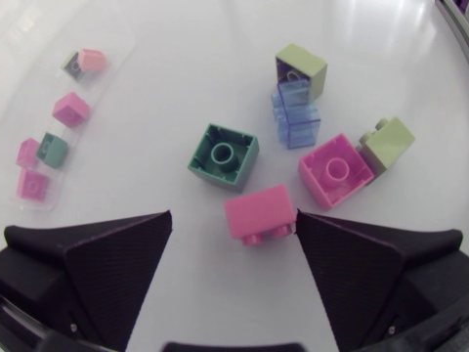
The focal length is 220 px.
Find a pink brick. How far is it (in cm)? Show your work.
Position in the image: (260, 212)
Opposite edges: (228, 226), (293, 206)
Size in pixels = sqrt((293 - 228)^2 + (226 - 206)^2) = 68 px
True size ≈ 3.2 cm
Depth = focal length * true size / size in pixels = 220 * 3.2 / 68 = 10.4 cm
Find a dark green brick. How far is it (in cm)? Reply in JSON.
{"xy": [224, 155], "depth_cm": 13.6}
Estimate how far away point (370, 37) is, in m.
0.17
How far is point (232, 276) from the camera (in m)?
0.12
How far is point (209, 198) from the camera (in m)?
0.14
